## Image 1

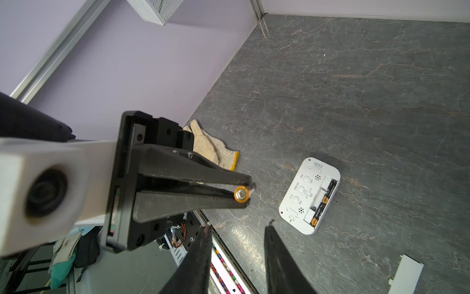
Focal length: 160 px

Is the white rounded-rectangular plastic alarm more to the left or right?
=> right
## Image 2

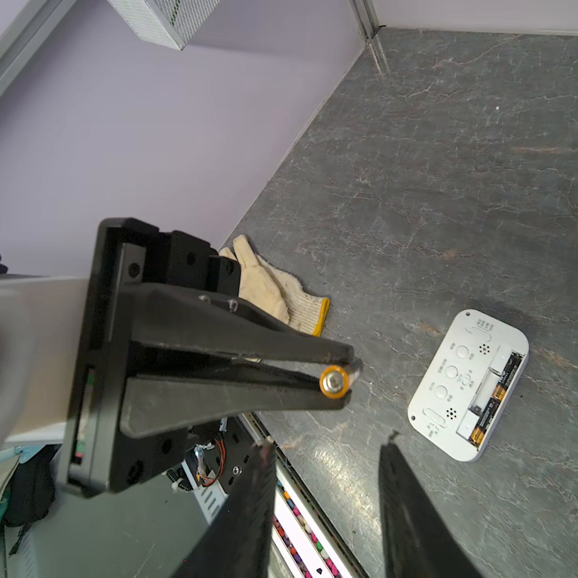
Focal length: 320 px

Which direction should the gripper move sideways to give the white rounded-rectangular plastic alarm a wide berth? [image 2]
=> left
